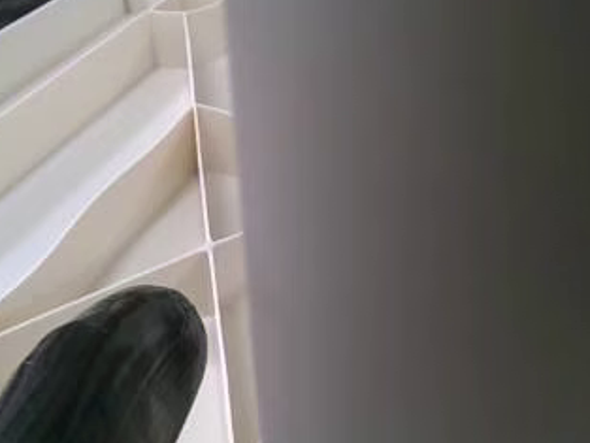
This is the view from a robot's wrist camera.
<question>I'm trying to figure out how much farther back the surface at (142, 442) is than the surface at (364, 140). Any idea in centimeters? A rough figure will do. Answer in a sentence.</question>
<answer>Compared with the surface at (364, 140), the surface at (142, 442) is farther from the lens by 3 cm.</answer>
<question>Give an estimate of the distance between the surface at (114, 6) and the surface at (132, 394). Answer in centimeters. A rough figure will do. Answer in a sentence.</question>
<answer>distance from the surface at (114, 6) to the surface at (132, 394) is roughly 43 cm</answer>
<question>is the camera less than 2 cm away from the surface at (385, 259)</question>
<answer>no</answer>
